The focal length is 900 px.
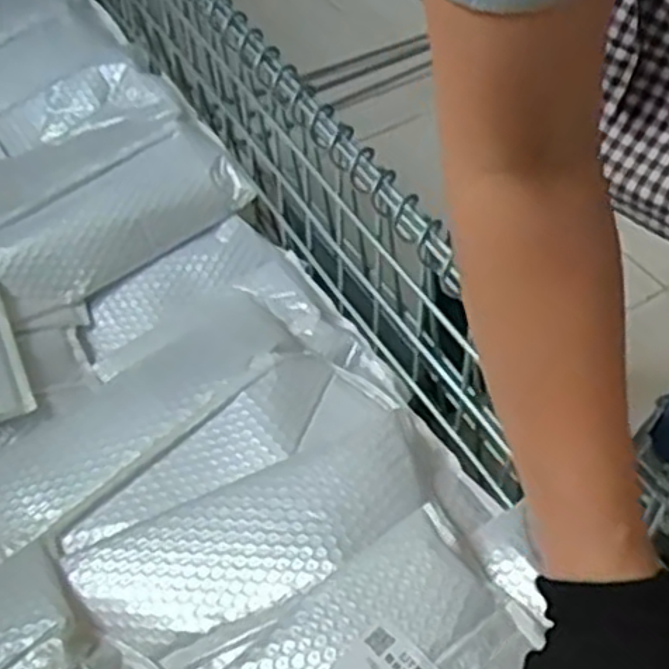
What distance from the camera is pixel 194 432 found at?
2.152ft

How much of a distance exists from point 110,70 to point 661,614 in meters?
0.73

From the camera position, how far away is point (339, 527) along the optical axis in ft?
1.86

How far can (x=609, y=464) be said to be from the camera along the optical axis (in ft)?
1.30

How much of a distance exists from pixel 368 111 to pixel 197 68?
0.62 meters

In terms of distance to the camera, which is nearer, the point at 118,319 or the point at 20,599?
the point at 20,599

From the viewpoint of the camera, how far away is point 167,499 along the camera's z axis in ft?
2.04

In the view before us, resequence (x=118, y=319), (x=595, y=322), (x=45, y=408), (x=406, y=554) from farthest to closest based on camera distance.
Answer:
1. (x=118, y=319)
2. (x=45, y=408)
3. (x=406, y=554)
4. (x=595, y=322)

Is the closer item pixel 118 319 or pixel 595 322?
pixel 595 322

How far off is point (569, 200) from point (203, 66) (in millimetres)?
518

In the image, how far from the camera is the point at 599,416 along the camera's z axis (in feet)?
1.30

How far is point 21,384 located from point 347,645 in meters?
0.36

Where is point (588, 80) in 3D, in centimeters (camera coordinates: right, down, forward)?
(9.8, -9.7, 35.1)

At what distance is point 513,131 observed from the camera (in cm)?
35.7

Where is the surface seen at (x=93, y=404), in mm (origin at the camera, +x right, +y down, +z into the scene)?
(-193, 56, 717)

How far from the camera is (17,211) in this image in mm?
807

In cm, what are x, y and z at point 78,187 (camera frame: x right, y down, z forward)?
(-23.2, -13.3, 82.3)

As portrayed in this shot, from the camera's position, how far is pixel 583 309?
388 mm

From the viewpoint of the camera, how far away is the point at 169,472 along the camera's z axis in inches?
25.19

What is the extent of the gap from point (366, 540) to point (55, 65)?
628 mm

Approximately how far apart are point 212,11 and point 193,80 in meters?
0.14

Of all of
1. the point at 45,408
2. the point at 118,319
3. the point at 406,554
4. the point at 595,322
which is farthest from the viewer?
the point at 118,319
